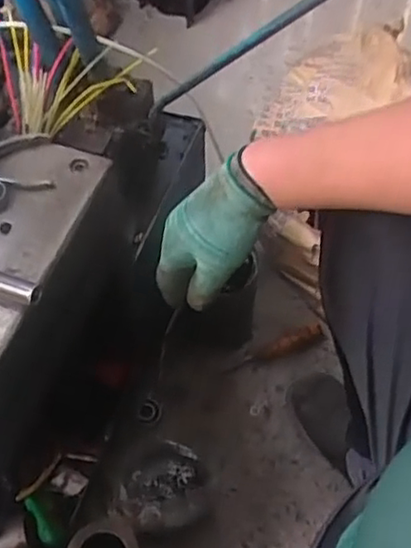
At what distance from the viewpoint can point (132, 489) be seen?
2.914 feet

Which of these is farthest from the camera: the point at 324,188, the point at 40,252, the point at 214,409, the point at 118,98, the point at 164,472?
the point at 214,409

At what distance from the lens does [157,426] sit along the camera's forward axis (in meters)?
0.935

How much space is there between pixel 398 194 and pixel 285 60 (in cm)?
102.6

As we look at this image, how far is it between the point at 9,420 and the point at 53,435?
0.067 metres

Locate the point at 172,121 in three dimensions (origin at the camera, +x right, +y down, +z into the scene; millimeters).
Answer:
(-51, -225, 979)

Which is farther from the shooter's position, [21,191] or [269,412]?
[269,412]

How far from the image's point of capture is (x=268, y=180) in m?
0.531

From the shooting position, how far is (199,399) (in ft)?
3.247

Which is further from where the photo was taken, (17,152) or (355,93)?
(355,93)

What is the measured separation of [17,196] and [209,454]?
49.3 cm

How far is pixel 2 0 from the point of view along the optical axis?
2.519 feet

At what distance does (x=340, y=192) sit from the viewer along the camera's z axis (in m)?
0.527

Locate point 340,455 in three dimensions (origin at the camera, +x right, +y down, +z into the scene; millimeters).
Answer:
(197, 267, 923)

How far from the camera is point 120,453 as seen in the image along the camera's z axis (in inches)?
35.76

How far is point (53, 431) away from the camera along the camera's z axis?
0.891 metres

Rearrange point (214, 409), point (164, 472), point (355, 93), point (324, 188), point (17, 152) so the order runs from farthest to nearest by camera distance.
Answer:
point (355, 93), point (214, 409), point (164, 472), point (17, 152), point (324, 188)

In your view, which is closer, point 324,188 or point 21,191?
point 324,188

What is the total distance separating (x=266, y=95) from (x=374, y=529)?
1.184 meters

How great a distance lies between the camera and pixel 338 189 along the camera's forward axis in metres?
0.526

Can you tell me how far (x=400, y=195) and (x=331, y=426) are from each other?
51.5 cm

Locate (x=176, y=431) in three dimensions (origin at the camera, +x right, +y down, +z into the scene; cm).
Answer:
(-4.3, 23.8, 93.9)

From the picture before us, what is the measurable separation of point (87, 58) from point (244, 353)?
517 mm
